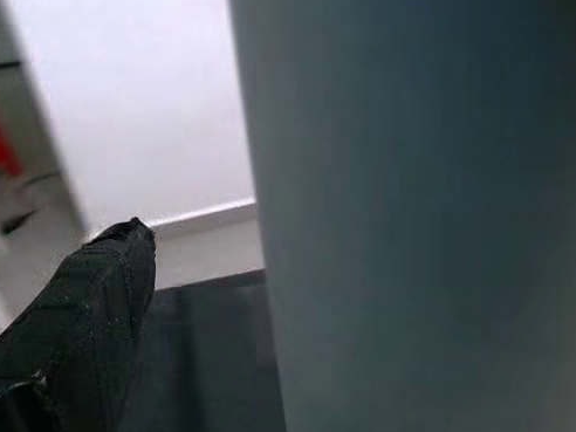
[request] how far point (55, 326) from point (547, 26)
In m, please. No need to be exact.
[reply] 0.07
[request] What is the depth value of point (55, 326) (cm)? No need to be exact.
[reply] 7
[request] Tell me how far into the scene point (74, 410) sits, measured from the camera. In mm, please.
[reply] 65
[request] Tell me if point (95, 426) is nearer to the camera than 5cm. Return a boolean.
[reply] False
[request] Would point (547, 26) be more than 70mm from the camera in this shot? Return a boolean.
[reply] False
